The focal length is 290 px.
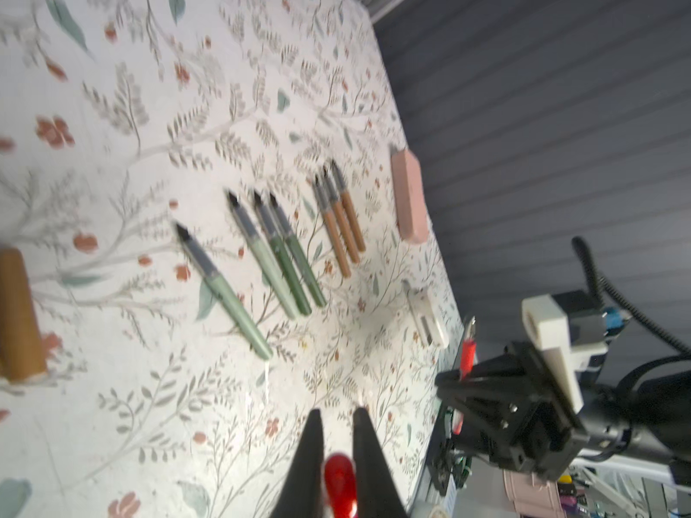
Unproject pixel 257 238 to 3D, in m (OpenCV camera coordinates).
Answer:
(-0.076, -0.016, 0.248)

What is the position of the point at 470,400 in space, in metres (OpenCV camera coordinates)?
(0.119, 0.127, 0.282)

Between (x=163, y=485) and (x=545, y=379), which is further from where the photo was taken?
(x=545, y=379)

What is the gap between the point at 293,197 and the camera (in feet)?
1.016

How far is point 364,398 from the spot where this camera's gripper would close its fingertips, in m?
0.270

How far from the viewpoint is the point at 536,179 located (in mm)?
605

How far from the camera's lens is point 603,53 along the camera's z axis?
1.664 feet

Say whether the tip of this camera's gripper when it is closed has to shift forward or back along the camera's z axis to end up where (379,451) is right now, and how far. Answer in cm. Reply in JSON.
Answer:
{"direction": "back", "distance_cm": 1.9}

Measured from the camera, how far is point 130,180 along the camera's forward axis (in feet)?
0.601

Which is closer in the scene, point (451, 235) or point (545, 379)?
point (545, 379)

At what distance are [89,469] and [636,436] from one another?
0.384 m

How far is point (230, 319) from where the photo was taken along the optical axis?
0.732 feet

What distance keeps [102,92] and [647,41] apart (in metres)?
0.740

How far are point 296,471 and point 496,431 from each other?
26.6 centimetres

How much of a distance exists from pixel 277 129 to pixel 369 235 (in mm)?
188

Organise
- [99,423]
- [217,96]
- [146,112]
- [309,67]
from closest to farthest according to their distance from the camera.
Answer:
[99,423], [146,112], [217,96], [309,67]

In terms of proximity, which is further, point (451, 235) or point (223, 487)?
point (451, 235)

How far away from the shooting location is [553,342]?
0.739 ft

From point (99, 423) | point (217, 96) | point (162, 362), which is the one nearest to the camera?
point (99, 423)

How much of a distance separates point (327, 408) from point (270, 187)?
213 mm

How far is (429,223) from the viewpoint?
0.661m

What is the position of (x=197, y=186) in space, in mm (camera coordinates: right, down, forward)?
(-115, -52, 221)

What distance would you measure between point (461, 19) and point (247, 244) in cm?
62.8

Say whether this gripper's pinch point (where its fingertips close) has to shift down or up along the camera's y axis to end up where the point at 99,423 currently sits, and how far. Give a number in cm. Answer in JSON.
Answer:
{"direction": "down", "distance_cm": 3.1}

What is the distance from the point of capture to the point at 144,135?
0.195m

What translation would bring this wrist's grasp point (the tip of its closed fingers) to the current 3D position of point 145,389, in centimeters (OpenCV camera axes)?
(-11.6, 2.2, 7.4)

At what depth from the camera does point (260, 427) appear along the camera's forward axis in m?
0.226
